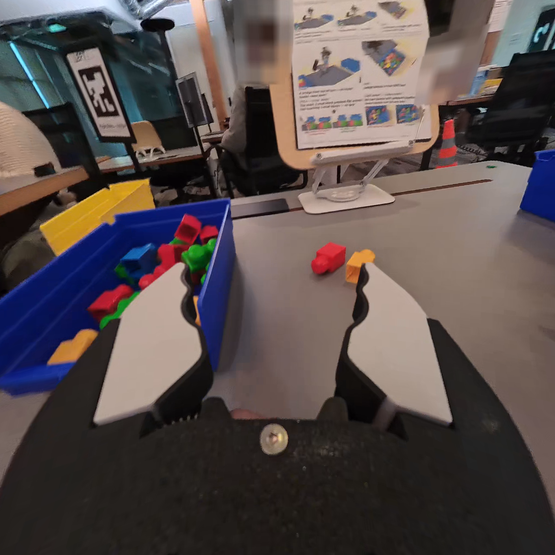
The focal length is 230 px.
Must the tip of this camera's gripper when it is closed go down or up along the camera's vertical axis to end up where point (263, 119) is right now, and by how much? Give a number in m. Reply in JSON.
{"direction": "up", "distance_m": 0.962}

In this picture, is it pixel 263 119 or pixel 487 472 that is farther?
pixel 263 119

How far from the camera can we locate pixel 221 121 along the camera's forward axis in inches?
168.82

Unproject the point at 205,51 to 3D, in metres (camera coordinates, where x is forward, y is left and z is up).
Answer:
(3.841, 1.190, 3.726)

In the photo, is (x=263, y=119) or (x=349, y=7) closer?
(x=349, y=7)

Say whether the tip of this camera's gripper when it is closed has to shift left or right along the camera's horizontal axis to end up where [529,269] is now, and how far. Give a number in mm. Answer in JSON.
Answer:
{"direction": "right", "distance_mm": 355}

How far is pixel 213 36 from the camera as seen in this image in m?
4.439

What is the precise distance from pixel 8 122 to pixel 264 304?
1.052 metres

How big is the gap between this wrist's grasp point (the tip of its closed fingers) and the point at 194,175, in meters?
2.748

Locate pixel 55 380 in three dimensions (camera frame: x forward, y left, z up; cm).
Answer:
(21.8, 20.8, -9.6)

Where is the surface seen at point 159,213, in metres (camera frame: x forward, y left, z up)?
(0.422, 0.214, 0.116)

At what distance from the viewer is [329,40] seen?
1.523 feet

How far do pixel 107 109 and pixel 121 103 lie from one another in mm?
102

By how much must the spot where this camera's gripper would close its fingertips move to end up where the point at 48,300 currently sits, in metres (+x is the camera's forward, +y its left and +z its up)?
(0.131, 0.268, -0.037)

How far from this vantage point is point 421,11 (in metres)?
0.470

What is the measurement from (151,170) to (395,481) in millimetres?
2983

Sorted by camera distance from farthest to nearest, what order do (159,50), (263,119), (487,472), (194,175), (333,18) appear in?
1. (159,50)
2. (194,175)
3. (263,119)
4. (333,18)
5. (487,472)

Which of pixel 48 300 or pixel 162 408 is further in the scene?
pixel 48 300

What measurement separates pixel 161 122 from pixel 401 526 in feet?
10.679

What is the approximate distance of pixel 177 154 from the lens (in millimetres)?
2298

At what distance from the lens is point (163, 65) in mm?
4415

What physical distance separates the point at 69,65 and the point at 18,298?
117.1cm

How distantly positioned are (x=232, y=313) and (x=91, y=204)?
486 millimetres

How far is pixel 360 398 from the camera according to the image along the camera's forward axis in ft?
0.224

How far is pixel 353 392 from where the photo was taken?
71 millimetres

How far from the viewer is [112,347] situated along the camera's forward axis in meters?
0.074

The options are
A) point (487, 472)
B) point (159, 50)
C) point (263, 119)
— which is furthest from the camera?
point (159, 50)
